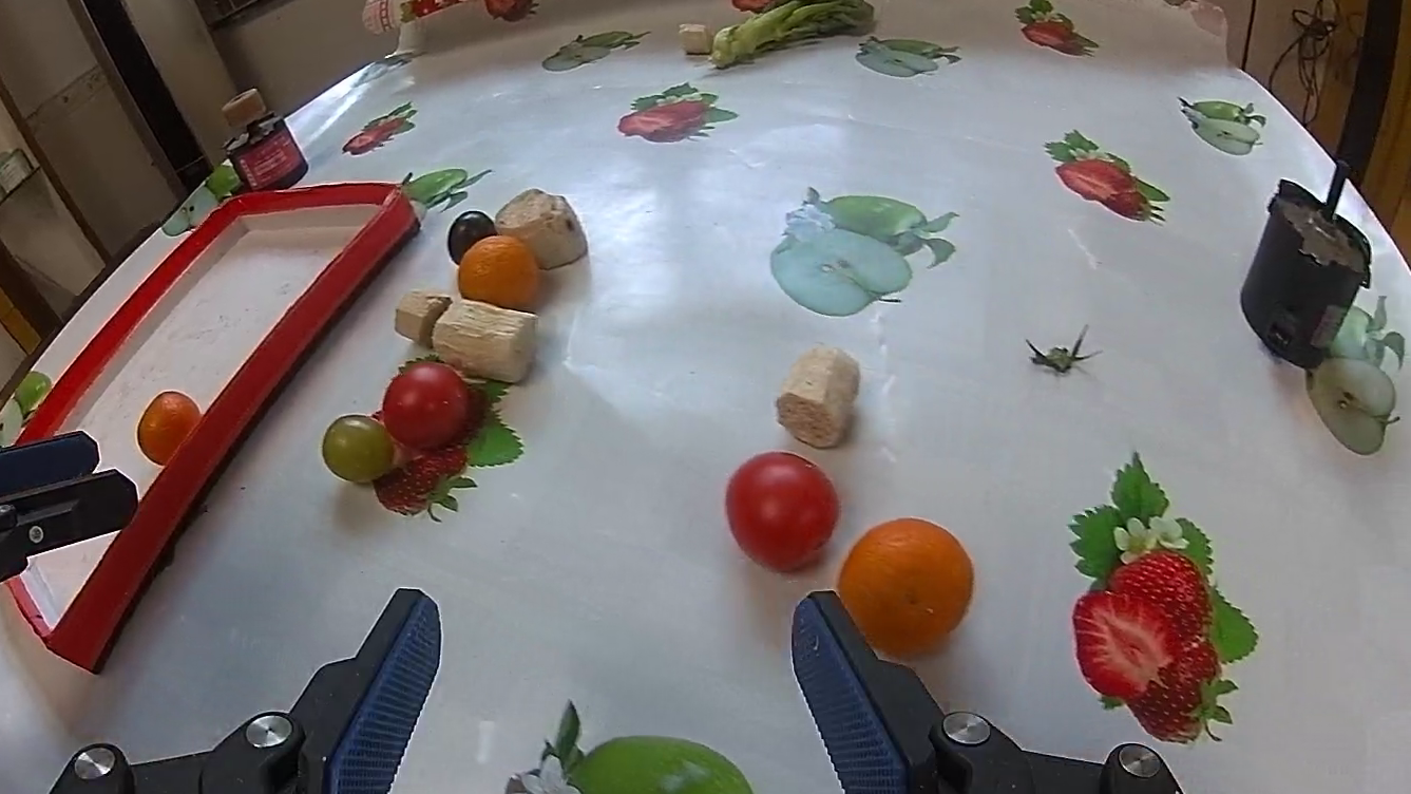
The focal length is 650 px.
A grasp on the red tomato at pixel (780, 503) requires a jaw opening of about three centimetres.
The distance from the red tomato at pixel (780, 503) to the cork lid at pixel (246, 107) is fifty centimetres.
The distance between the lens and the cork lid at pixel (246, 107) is forty-one centimetres.
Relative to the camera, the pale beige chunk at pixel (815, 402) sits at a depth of nineteen centimetres.
